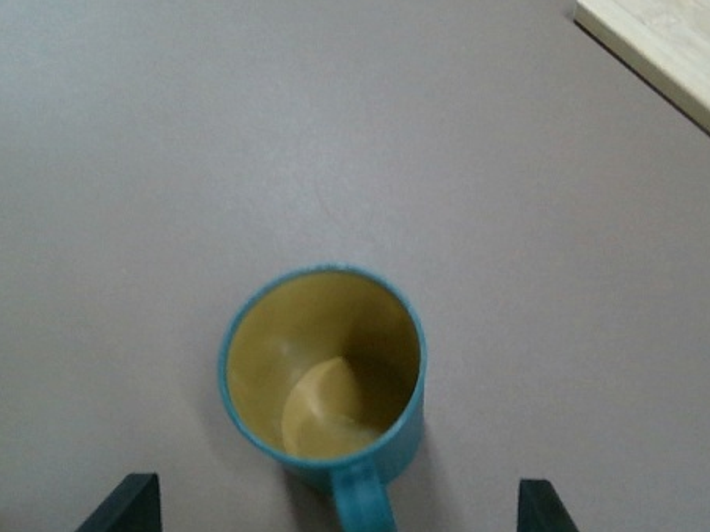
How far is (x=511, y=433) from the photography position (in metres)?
0.306

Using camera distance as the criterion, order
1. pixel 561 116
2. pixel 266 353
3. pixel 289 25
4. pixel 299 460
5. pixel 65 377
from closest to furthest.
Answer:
pixel 299 460
pixel 266 353
pixel 65 377
pixel 561 116
pixel 289 25

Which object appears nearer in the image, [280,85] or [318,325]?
[318,325]

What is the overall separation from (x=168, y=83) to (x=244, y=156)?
99 mm

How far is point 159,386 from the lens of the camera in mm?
342

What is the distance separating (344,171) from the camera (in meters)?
0.401

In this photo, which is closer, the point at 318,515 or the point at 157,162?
the point at 318,515

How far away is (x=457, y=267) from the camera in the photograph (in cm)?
35.7

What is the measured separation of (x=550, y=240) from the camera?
0.359 m

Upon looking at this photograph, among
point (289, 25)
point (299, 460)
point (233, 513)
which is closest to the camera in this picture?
point (299, 460)

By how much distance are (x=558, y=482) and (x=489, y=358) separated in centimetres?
7.2

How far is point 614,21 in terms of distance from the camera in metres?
0.422

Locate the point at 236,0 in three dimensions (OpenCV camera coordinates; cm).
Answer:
(-9.6, -21.5, 50.2)

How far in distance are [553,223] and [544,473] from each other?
148mm

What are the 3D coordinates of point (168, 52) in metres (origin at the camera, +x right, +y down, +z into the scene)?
(-0.144, -0.165, 0.480)

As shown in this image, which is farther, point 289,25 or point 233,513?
point 289,25

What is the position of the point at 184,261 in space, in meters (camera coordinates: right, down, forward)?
(-0.105, -0.003, 0.381)

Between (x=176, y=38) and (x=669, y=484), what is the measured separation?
455mm

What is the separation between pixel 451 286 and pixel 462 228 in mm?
41

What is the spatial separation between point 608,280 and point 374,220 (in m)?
0.143

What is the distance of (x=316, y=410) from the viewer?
323mm

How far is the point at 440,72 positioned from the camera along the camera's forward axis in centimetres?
43.7

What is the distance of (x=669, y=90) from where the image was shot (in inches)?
15.62
